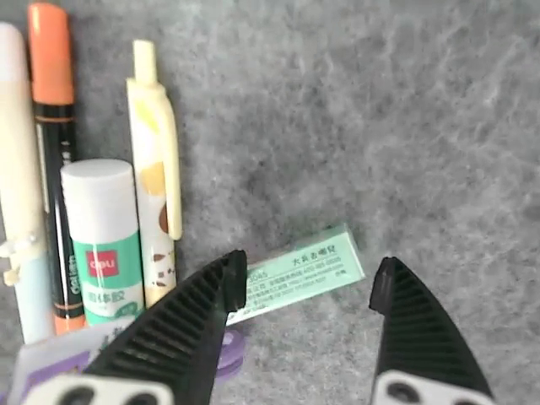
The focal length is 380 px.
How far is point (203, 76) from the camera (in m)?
0.114
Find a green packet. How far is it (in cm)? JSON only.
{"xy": [312, 261], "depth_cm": 12.9}
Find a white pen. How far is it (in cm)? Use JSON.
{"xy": [18, 169], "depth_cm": 11.8}
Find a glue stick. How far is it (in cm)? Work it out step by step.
Pixel: (101, 245)
Endpoints: (94, 159), (119, 316)
Size in pixels = √((119 − 94)² + (316 − 159)²) = 159 px
Real size ≈ 5.1 cm
Depth = focal length × real size / size in pixels = 380 × 5.1 / 159 = 12.2 cm
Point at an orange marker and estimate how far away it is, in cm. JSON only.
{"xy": [51, 83], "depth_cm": 10.8}
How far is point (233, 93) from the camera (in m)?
0.115
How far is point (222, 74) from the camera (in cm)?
11.3
